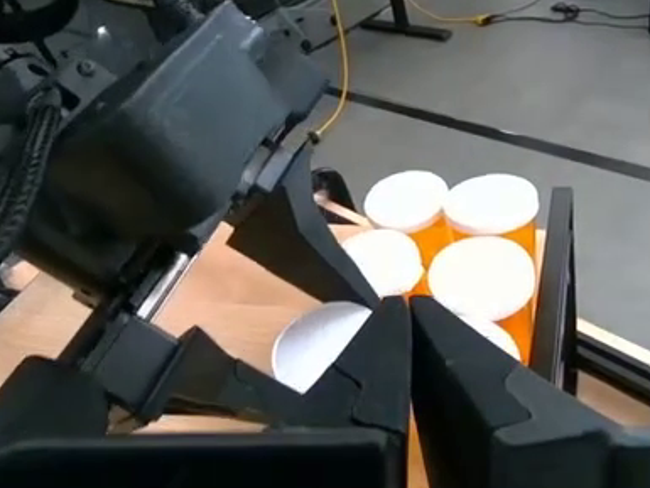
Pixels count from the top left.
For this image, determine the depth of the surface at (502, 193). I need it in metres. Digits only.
0.262

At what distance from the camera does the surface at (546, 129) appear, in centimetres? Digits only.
214.8

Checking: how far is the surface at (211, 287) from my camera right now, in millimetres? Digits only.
380

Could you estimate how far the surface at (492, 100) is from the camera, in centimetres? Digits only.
242.1

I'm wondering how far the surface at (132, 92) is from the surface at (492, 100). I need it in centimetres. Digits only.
248.8

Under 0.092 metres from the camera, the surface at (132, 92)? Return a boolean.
false

